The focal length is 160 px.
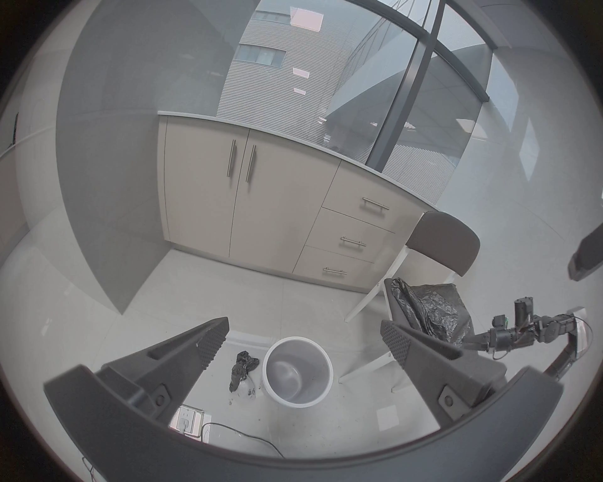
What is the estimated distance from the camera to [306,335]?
0.77 m

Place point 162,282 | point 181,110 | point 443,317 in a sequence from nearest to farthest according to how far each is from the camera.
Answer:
point 443,317
point 181,110
point 162,282

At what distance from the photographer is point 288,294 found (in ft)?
3.13

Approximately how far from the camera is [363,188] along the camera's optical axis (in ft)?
2.18

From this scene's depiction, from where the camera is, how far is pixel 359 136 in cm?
102.6

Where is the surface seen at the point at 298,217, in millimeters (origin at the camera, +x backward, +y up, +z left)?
(-741, 112, 15)

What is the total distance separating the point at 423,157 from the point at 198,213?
161.6cm

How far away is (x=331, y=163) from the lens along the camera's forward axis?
60.4cm

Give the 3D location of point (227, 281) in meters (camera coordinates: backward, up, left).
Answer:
(-0.872, -0.229, 0.424)

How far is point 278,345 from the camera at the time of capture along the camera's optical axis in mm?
481

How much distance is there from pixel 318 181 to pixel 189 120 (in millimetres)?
583

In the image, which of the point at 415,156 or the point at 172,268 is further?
the point at 415,156

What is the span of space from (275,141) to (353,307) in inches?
42.04

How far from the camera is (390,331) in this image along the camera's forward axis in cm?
7.8

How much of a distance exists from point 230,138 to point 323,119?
75.2 cm

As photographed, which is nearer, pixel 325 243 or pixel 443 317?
pixel 443 317

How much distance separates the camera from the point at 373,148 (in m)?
1.05

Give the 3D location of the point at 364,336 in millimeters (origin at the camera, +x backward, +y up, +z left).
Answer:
(-871, -580, -386)

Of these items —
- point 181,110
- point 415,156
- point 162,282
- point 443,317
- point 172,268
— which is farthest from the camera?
point 415,156

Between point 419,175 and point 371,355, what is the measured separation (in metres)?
1.39

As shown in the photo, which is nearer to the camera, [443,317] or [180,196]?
[443,317]

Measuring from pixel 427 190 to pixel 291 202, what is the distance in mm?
1314

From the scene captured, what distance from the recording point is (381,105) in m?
0.88
